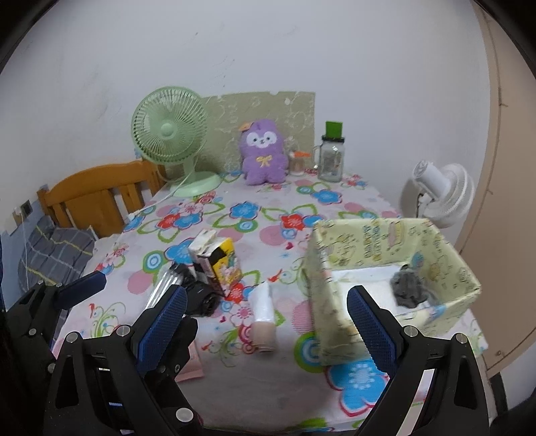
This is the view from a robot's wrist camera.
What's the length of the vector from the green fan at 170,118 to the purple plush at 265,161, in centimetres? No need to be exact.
About 29 centimetres.
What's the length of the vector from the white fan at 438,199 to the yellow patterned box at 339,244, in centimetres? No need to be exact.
About 67 centimetres.
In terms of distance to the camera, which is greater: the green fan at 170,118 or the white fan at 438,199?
The white fan.
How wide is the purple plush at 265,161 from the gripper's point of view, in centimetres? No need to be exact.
About 13 centimetres.
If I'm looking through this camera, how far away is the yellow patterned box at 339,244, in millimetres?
About 269 millimetres.
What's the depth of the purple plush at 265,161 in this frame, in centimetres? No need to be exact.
About 58 centimetres.
